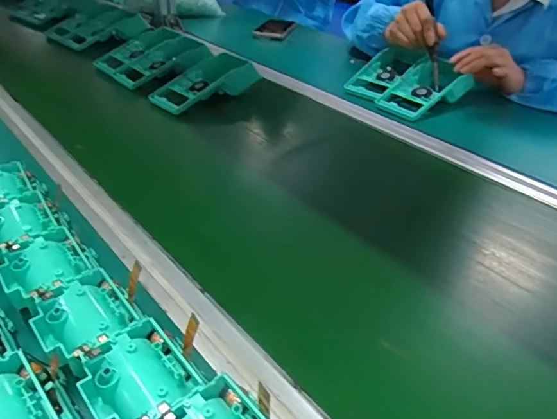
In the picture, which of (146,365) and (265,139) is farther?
(265,139)

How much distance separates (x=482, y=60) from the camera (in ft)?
2.60

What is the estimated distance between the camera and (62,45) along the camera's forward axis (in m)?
1.00

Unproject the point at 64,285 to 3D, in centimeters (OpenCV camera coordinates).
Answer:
(-17.1, 6.0, 37.7)

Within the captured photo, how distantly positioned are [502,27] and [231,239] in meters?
0.86

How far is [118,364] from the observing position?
1.057ft

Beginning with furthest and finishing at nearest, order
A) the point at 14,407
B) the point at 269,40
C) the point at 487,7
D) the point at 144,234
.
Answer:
the point at 269,40
the point at 487,7
the point at 144,234
the point at 14,407

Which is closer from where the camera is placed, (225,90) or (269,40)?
(225,90)

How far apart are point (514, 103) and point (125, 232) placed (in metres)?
0.72

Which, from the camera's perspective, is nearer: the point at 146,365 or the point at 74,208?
the point at 146,365

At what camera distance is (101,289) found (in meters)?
0.38

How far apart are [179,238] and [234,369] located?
40.15 inches

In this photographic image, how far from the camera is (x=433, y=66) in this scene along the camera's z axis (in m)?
0.83

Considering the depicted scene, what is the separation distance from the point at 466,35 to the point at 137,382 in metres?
0.91

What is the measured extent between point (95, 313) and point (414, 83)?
2.220 ft

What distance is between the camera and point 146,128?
3.945ft

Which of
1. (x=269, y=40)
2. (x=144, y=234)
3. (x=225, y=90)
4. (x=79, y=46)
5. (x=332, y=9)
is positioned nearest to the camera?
(x=144, y=234)

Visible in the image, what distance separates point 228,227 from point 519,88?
2.789ft

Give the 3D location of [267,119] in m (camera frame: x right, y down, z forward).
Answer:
(-0.026, -0.222, 1.172)

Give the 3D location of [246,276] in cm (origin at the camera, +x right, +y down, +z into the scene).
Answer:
(-9.0, 19.0, 134.3)

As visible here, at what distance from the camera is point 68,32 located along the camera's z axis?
103.5cm

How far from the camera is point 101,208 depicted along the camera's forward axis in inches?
20.41

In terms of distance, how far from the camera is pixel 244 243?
4.407ft
